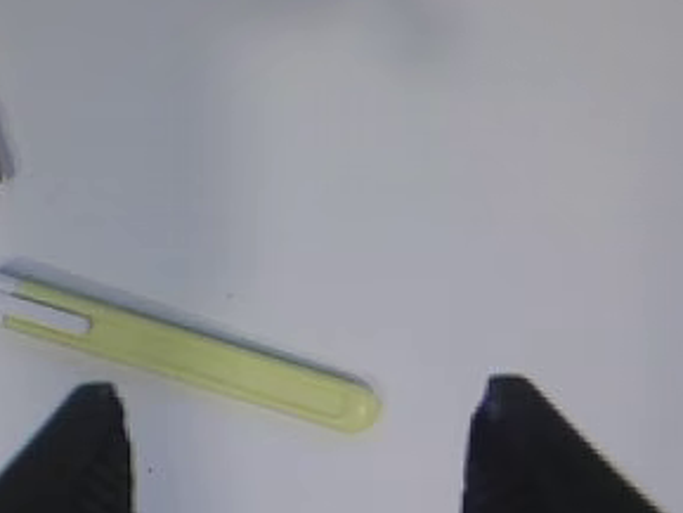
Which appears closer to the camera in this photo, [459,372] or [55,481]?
[55,481]

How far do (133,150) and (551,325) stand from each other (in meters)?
0.141

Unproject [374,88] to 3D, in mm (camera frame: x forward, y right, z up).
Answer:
(358, 10, 52)

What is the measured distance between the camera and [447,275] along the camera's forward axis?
14.30 inches

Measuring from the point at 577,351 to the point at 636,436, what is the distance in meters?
0.032

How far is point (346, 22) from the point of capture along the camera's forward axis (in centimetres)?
35.7

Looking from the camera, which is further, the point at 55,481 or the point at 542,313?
the point at 542,313

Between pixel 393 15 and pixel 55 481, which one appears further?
pixel 393 15

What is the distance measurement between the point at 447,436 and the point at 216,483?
0.241 ft

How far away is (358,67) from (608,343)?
116 mm

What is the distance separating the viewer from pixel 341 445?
36.6 cm

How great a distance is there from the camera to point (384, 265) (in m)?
0.363

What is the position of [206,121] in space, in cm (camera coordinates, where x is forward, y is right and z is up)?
(35.8, -4.2, 4.2)

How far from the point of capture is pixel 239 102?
0.358 m

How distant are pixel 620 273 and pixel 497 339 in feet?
0.141

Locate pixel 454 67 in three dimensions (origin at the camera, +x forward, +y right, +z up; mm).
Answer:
(359, 35, 59)

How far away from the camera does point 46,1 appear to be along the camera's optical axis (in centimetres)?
35.5

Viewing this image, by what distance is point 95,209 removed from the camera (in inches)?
14.16

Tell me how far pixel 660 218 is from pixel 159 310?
15.8 cm

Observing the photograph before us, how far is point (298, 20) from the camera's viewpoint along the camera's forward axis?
0.357m

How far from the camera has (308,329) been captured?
0.364 m
